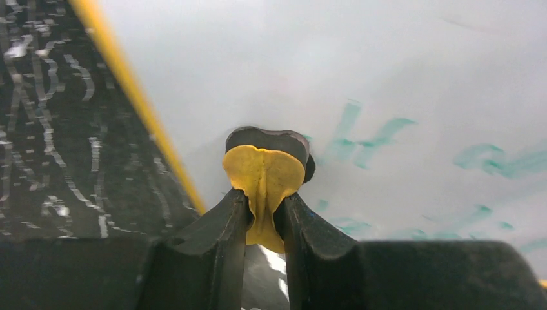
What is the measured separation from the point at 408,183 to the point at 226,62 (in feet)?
0.317

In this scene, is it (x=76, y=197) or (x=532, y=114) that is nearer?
(x=532, y=114)

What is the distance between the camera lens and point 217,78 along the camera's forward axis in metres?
0.108

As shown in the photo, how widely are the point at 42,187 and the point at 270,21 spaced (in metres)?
0.221

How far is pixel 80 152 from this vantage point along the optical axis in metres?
0.216

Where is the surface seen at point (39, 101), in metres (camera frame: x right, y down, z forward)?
(-0.179, -0.044, 0.215)

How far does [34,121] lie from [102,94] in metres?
0.054

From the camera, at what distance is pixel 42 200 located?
8.23 inches

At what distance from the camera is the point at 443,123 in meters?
0.107

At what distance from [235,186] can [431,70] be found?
86 millimetres

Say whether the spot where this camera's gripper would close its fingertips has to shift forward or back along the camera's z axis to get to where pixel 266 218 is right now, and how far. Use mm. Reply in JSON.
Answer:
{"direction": "back", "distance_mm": 21}

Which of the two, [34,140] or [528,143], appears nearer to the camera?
[528,143]

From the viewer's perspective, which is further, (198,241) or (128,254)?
(198,241)

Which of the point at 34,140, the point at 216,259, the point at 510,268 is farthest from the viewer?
the point at 34,140

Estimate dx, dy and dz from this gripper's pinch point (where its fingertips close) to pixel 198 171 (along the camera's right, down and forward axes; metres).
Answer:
(-0.035, -0.010, 0.002)

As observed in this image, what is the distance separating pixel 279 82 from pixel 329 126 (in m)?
0.028

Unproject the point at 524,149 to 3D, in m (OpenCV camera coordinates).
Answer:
(0.100, -0.003, 0.108)

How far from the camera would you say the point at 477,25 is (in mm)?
83

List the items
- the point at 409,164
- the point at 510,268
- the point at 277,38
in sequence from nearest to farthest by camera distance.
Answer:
the point at 510,268 < the point at 277,38 < the point at 409,164

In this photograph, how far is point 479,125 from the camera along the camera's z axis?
0.105 metres

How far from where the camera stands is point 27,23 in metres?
0.219

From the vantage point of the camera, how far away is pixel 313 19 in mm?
86

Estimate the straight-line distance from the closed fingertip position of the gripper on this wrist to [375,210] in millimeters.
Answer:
61

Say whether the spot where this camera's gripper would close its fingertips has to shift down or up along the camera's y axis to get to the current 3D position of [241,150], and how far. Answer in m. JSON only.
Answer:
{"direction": "up", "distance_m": 0.021}

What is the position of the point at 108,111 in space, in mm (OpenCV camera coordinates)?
(-128, -37, 221)

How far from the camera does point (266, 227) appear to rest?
131 mm
